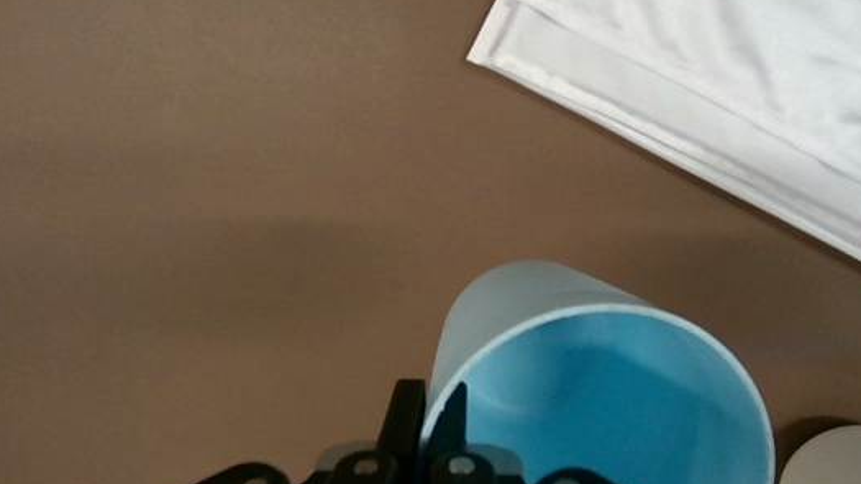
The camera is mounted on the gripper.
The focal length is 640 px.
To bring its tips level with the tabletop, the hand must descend 22.7 centimeters.
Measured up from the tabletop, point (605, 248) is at 0.0 centimeters.
